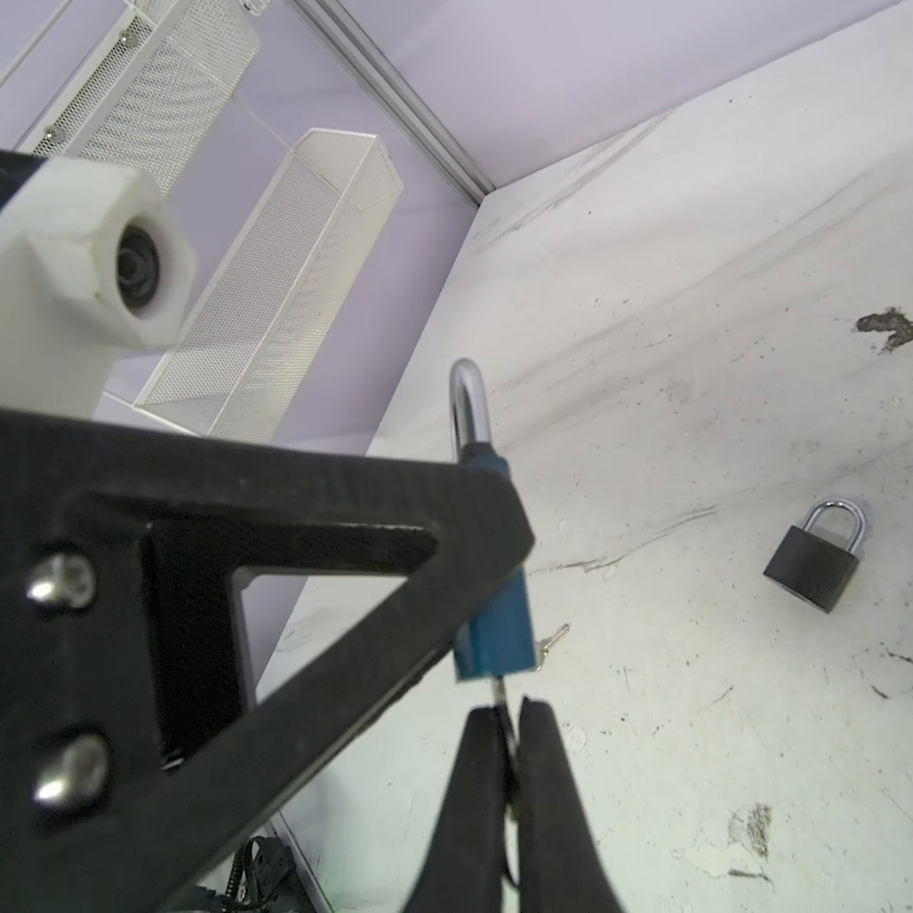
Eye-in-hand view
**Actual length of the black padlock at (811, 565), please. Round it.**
about 5 centimeters

